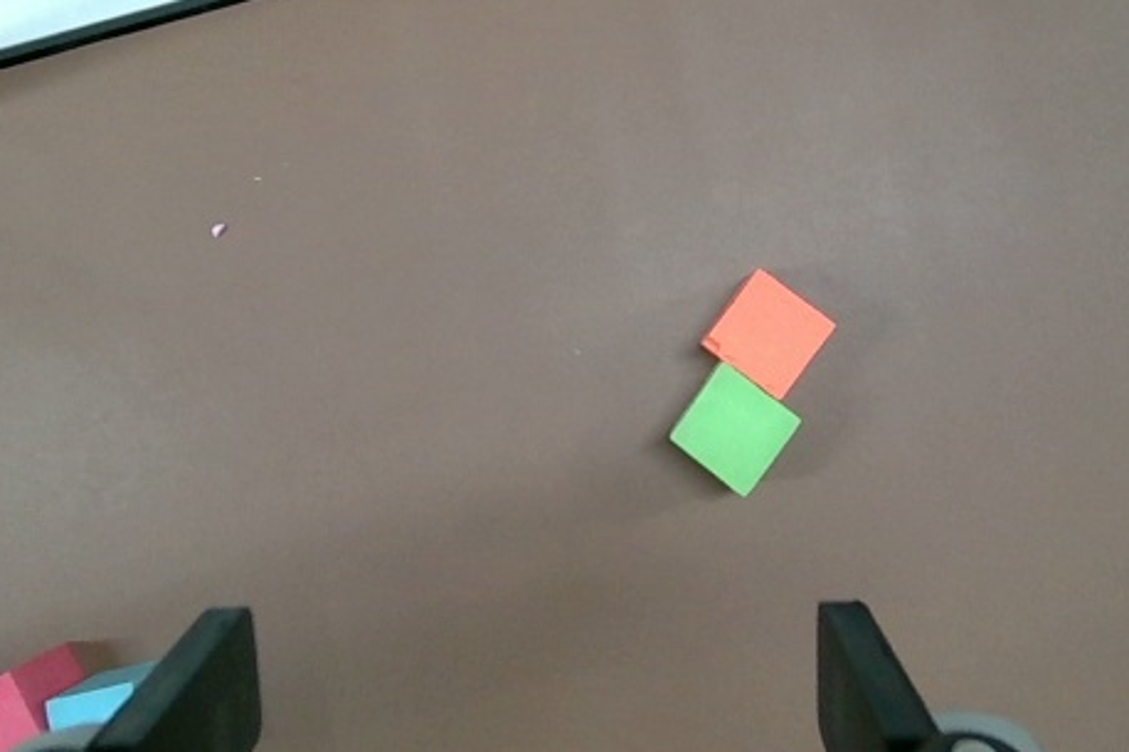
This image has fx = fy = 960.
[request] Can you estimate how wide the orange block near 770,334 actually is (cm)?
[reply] 5.8 cm
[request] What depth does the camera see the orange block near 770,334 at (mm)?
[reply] 586 mm
